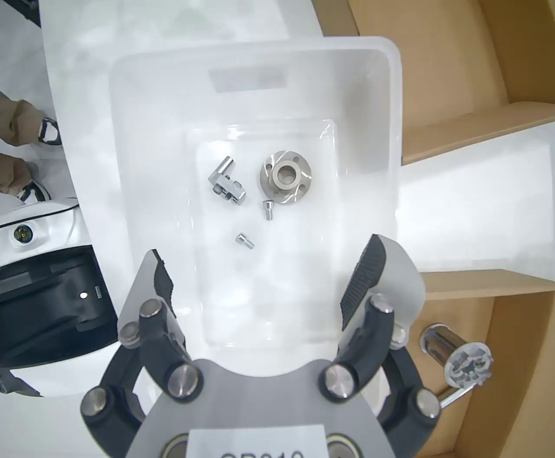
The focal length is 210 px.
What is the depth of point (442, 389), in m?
0.27
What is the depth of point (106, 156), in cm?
23.6
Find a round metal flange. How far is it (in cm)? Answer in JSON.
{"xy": [286, 174], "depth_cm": 22.8}
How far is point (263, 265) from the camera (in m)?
0.26
